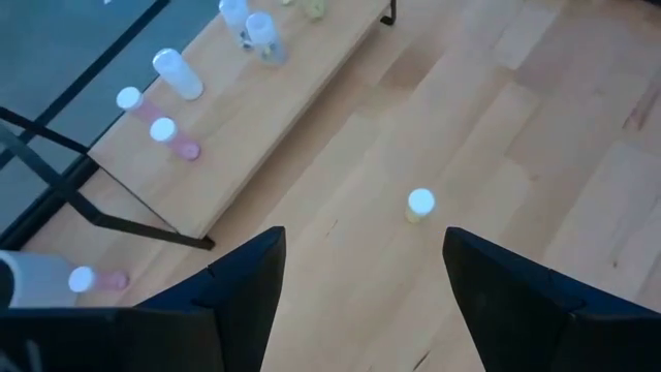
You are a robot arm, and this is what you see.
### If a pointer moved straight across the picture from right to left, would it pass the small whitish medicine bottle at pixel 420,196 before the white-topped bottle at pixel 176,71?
Yes.

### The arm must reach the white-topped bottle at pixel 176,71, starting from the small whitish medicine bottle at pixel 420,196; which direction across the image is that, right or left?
Left.

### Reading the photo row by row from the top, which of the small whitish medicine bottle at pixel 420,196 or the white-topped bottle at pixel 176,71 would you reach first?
The white-topped bottle.

